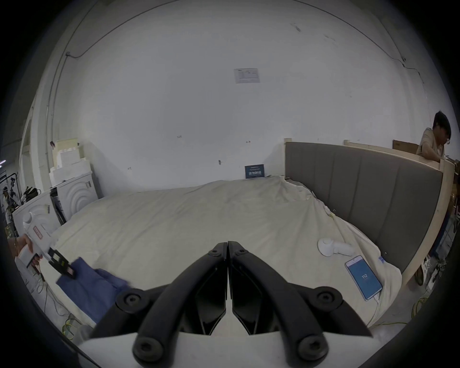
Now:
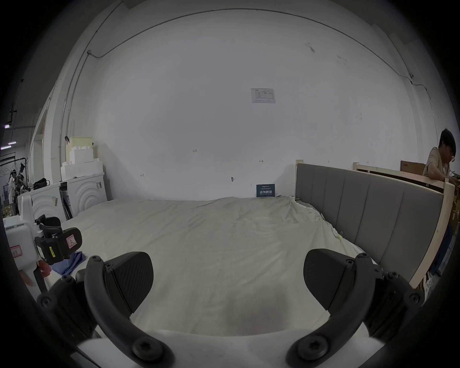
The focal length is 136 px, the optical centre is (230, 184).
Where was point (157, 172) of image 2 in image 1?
[143, 163]
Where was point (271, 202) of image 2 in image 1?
[261, 183]
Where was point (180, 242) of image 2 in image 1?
[169, 230]
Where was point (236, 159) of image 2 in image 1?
[222, 142]
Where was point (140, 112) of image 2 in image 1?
[121, 105]
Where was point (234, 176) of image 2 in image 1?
[221, 159]
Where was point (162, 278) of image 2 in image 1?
[152, 269]
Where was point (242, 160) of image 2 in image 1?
[228, 142]
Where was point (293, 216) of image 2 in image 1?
[283, 195]
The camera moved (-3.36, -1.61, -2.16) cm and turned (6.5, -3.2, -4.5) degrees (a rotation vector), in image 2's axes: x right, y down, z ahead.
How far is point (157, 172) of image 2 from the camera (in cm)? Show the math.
Match in image 1: (143, 163)
Lens distortion: too large to triangulate
Estimated depth ≈ 127.6 cm
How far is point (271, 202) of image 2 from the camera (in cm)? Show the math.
Match in image 1: (261, 183)
Lens distortion: small
With the camera's turn undone = (261, 183) rotated by (-6.5, 3.2, 4.5) degrees = (269, 201)
Parallax in x = 269 − 271 = -2 px, too small to triangulate
Estimated depth ≈ 101.8 cm
